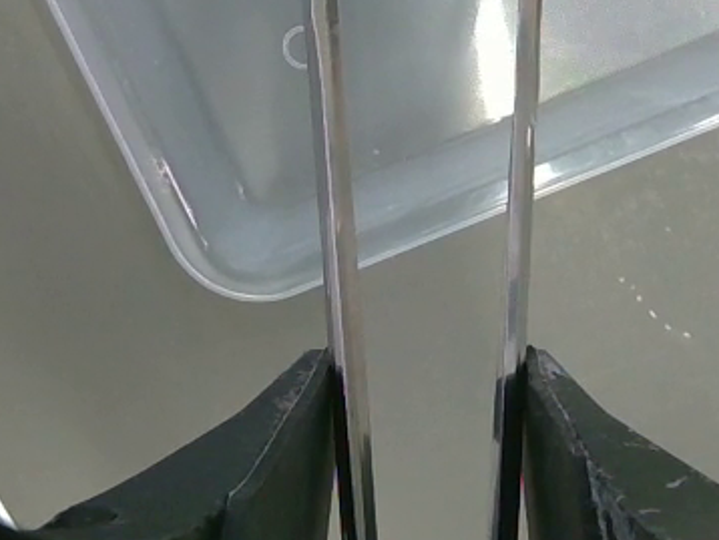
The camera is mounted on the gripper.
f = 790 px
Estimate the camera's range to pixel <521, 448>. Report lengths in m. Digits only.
0.130
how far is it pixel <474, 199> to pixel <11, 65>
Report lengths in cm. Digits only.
12.9
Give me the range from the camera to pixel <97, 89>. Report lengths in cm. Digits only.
20.4
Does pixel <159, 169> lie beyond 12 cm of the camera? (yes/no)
yes
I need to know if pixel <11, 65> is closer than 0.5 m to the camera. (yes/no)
yes
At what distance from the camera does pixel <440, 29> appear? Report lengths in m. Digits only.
0.204
